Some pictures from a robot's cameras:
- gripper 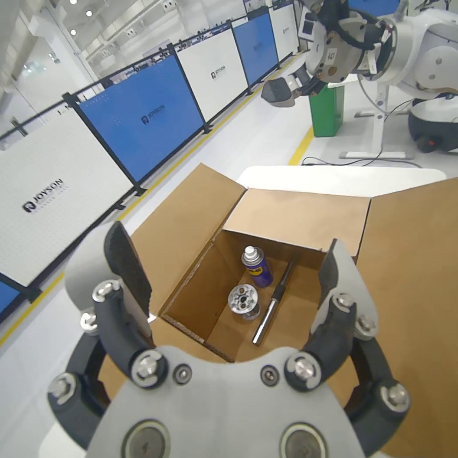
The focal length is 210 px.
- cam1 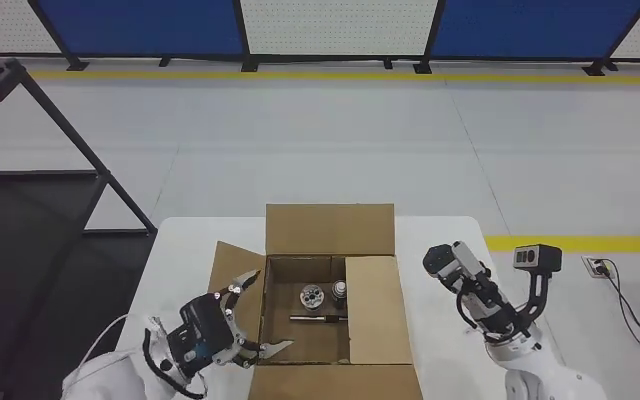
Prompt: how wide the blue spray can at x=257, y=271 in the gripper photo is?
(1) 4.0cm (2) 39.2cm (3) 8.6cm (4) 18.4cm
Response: 1

